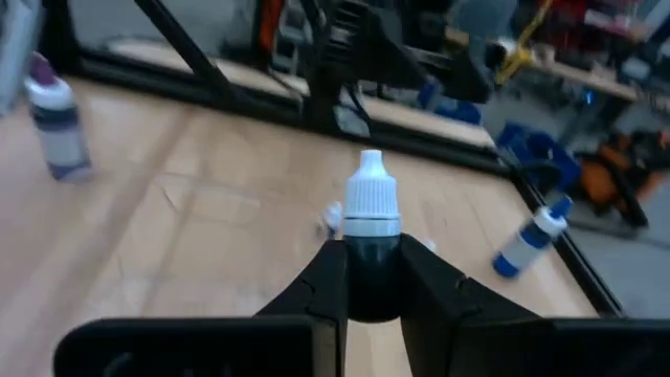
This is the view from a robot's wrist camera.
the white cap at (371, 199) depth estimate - 4in
